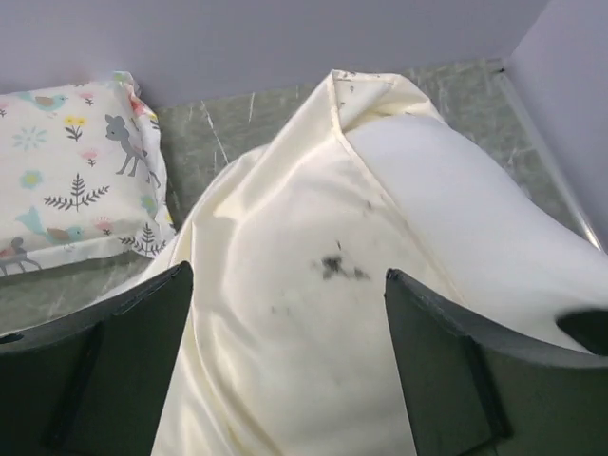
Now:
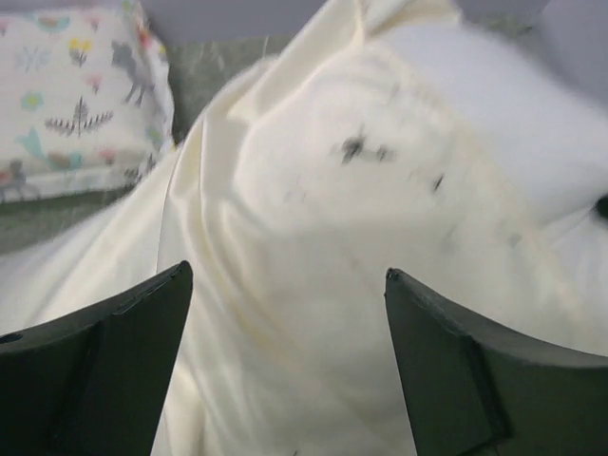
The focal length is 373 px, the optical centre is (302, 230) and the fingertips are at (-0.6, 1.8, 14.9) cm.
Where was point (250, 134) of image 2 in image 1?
[237, 233]
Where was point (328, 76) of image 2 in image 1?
[306, 176]
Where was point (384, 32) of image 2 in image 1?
[357, 126]
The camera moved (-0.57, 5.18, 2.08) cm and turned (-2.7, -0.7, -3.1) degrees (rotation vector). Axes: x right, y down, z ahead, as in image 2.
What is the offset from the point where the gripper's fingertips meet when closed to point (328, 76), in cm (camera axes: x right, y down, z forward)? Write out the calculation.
In image 1: (306, 176)
Lens distortion: small
With the camera's turn undone = (306, 176) rotated by (2.7, 0.7, 3.1) degrees = (314, 158)
Parallax in y = 158 - 76 = 82 px
Pixels from centre = 158 - 230 = -72 px
Depth = (focal length · move down - pixels from centre · move ahead) / parallax = (373 · 5.18 - (-72) · 2.08) / 82 = (1932.14 - (-149.76)) / 82 = 2081.9 / 82 = 25.4 cm
Right of the camera = (x - centre x) · depth / focal length = (328 - 302) · 25.4 / 373 = 1.8 cm
Down from the camera = (y - centre y) · depth / focal length = (76 - 230) · 25.4 / 373 = -10.5 cm
Offset = (right, down, depth) - fingertips = (1.8, -10.5, 25.4) - (-0.6, 1.8, 14.9) = (2.4, -12.3, 10.5) cm
Between the fingers? no
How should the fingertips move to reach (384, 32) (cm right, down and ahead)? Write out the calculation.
In image 1: (357, 126)
Lens distortion: small
With the camera's turn undone = (357, 126) rotated by (2.7, 0.7, 3.1) degrees = (369, 110)
Parallax in y = 110 - 32 = 78 px
Pixels from centre = 110 - 230 = -120 px
Depth = (focal length · move down - pixels from centre · move ahead) / parallax = (373 · 5.18 - (-120) · 2.08) / 78 = (1932.14 - (-249.6)) / 78 = 2181.74 / 78 = 28.0 cm
Right of the camera = (x - centre x) · depth / focal length = (384 - 302) · 28.0 / 373 = 6.2 cm
Down from the camera = (y - centre y) · depth / focal length = (32 - 230) · 28.0 / 373 = -14.9 cm
Offset = (right, down, depth) - fingertips = (6.2, -14.9, 28.0) - (-0.6, 1.8, 14.9) = (6.8, -16.7, 13.1) cm
Between the fingers? no
